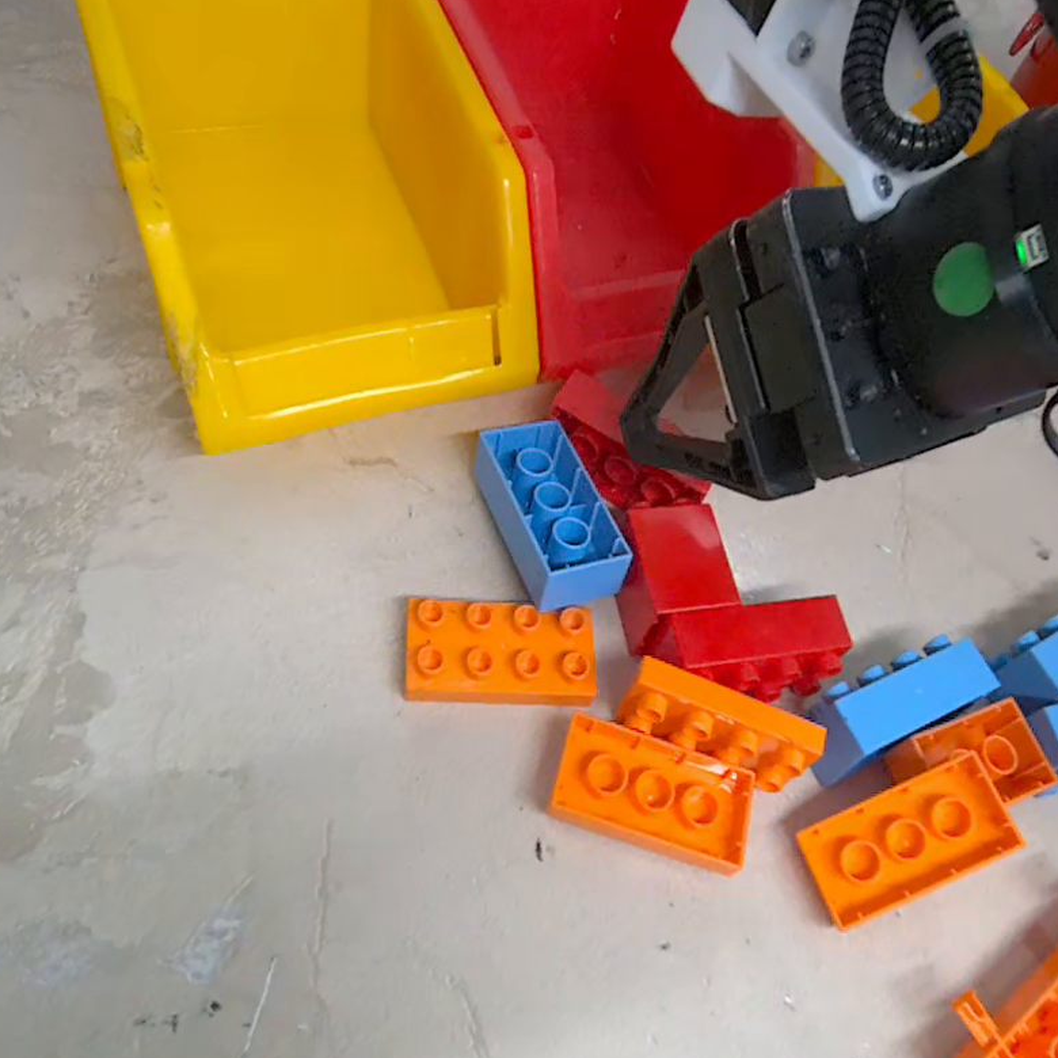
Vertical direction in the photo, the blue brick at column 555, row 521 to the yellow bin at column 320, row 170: up.
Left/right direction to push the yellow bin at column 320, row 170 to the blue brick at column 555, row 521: right.
